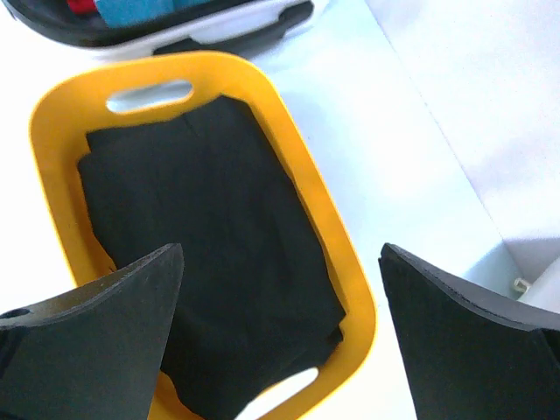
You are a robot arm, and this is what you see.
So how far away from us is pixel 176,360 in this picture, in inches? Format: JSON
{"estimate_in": 11.2}
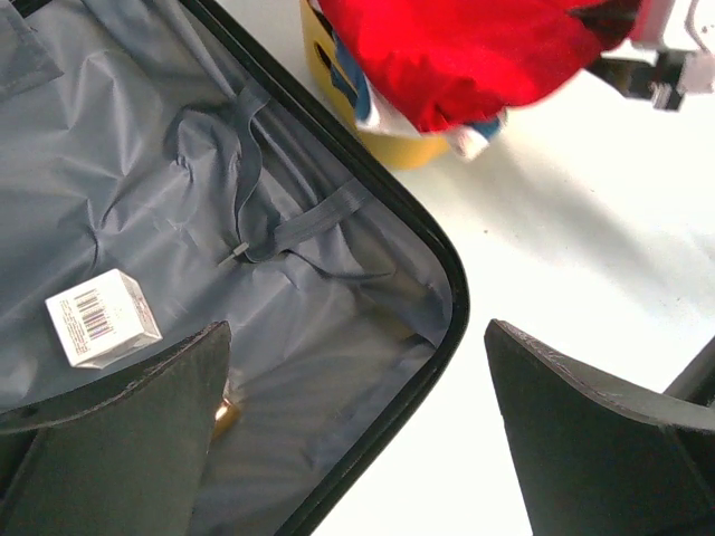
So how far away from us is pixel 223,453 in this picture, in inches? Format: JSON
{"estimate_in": 13.6}
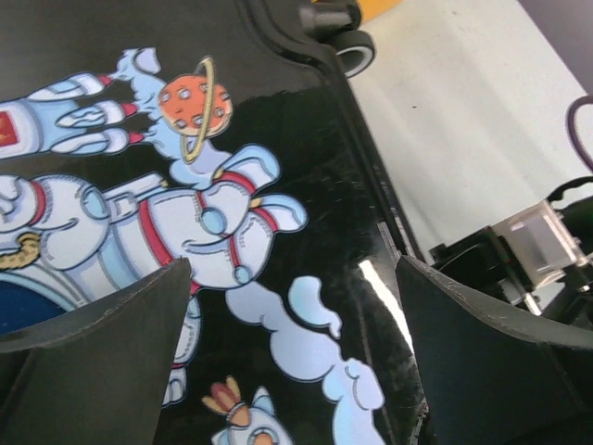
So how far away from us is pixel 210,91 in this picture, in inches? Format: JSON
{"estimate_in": 8.6}
